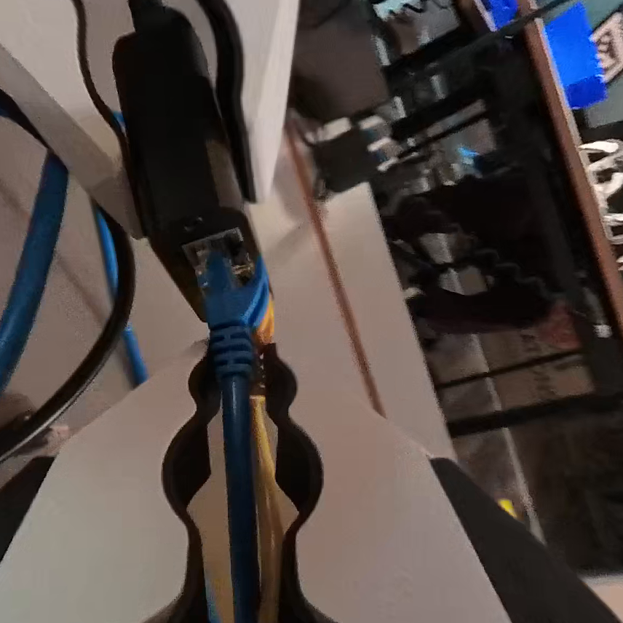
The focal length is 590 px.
Q: I want the one farther from the camera, the surface at (341, 106) or the surface at (479, 118).
A: surface at (479, 118)
Q: I want the one farther from the camera, the surface at (466, 135) or the surface at (20, 442).
A: surface at (466, 135)
Q: I want the one farther from the camera, the surface at (373, 602) or the surface at (616, 340).
A: surface at (616, 340)
Q: If you stretched a string from the surface at (479, 118) straight to the surface at (20, 442), how long would it be in centimeters?
A: 267.7
Q: distance the surface at (466, 135) and the surface at (341, 106)
Use centimeters.
A: 368.5
Q: what depth is the surface at (317, 221) at
Use centimeters.
A: 53.2
Q: Taking depth into account, what's the distance between the surface at (616, 340) and the surface at (373, 602) in centimeters?
A: 171.5
